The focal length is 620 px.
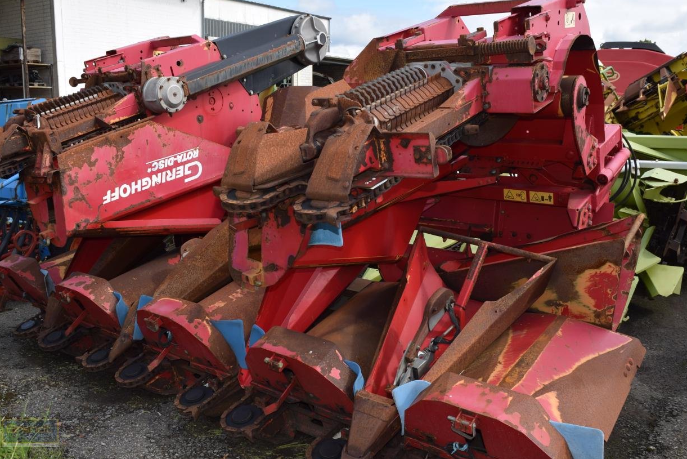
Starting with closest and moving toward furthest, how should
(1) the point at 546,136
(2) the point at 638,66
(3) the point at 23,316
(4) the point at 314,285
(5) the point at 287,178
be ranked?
(5) the point at 287,178 → (4) the point at 314,285 → (1) the point at 546,136 → (3) the point at 23,316 → (2) the point at 638,66

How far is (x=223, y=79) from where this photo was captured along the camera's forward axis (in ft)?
13.7

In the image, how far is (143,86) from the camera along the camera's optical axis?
3881mm

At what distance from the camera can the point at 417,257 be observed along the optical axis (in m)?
2.99

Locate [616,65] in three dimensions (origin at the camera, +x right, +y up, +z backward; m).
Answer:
(3.41, 2.05, -7.78)

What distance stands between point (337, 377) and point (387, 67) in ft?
6.21

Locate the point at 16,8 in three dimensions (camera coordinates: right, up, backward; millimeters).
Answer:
(-7059, 4763, -13388)

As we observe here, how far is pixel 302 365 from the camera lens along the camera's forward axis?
2591 millimetres

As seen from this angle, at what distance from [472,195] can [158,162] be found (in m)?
2.00

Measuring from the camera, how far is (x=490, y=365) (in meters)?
2.77

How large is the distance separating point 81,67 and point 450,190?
1189 centimetres

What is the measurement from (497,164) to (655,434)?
1.68 m

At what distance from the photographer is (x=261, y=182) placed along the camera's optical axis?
2.47m

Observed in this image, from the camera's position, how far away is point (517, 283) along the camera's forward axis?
10.7ft

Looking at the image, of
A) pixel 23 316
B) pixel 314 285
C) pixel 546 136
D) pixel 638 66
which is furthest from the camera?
pixel 638 66

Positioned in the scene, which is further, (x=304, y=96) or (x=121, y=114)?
(x=304, y=96)

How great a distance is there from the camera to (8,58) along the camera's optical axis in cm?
1202

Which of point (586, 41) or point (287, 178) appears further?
point (586, 41)

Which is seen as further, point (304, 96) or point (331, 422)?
point (304, 96)

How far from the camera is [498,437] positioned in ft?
6.95

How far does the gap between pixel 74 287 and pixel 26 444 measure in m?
0.99

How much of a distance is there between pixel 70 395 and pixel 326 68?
18.5 meters

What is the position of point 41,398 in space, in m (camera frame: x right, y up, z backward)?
(-1.67, -0.94, -3.45)
